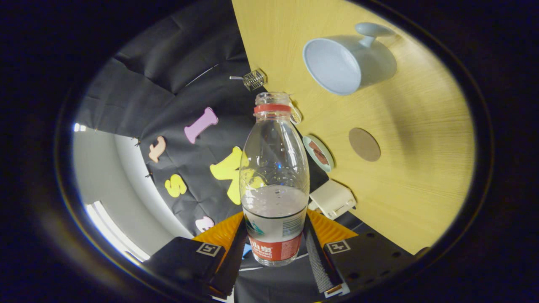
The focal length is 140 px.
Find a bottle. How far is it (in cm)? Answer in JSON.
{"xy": [274, 166], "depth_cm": 9.3}
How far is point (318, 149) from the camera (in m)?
0.499
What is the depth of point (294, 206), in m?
0.096
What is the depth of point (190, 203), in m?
0.798
